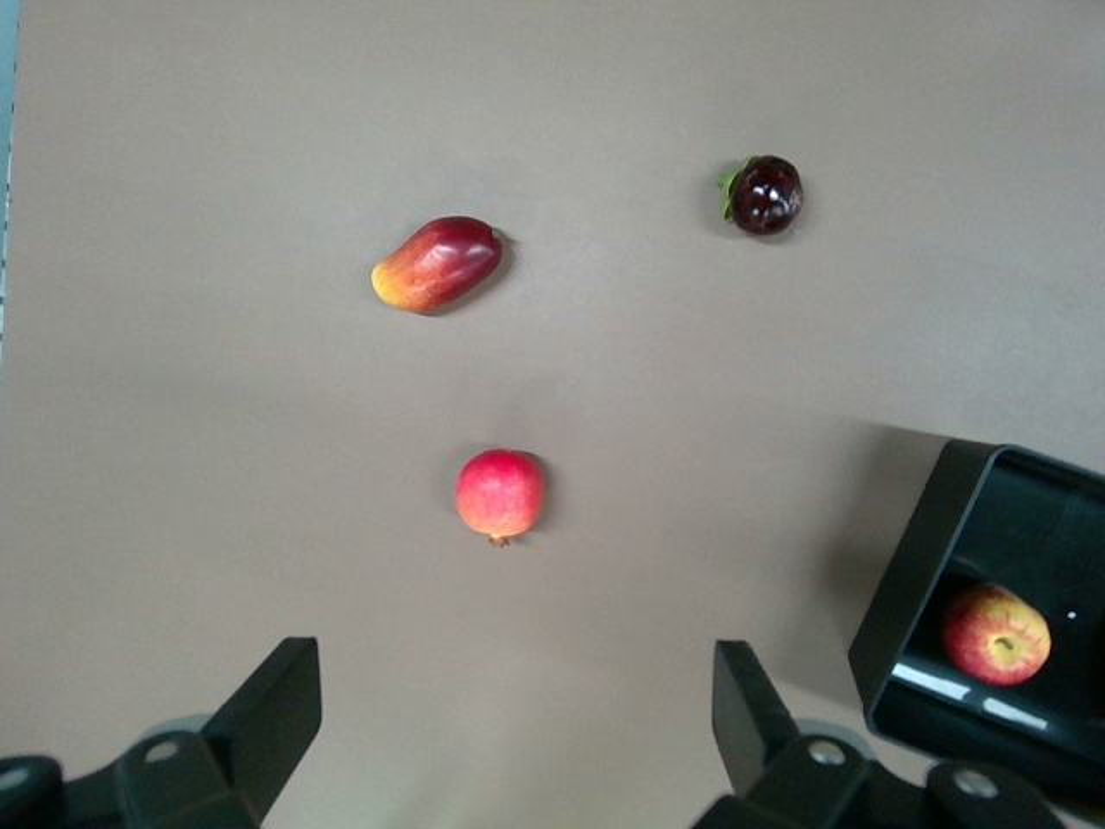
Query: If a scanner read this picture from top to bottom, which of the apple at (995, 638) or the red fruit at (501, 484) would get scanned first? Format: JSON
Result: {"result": "the red fruit"}
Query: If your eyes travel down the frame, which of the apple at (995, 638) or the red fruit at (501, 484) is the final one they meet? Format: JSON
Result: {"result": "the apple"}
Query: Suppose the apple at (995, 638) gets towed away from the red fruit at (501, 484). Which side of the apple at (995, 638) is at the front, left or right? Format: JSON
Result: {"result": "right"}
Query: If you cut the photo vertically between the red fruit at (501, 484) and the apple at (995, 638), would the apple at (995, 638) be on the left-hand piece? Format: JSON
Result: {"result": "no"}
